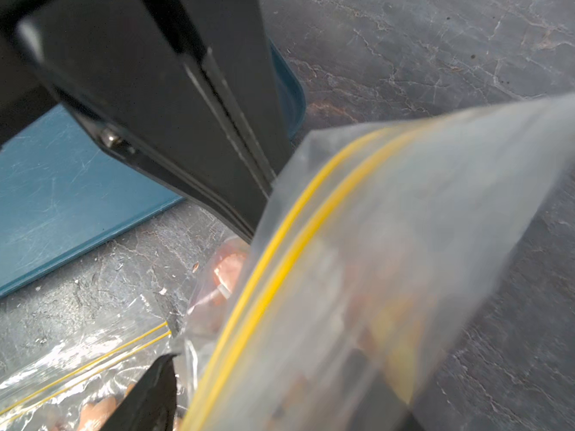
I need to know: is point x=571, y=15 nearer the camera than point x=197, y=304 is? no
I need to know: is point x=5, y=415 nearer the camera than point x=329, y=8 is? yes
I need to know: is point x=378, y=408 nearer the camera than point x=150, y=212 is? yes
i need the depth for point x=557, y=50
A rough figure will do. 27 centimeters from the camera.
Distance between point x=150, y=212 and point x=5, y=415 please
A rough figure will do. It comes to 14 centimeters.
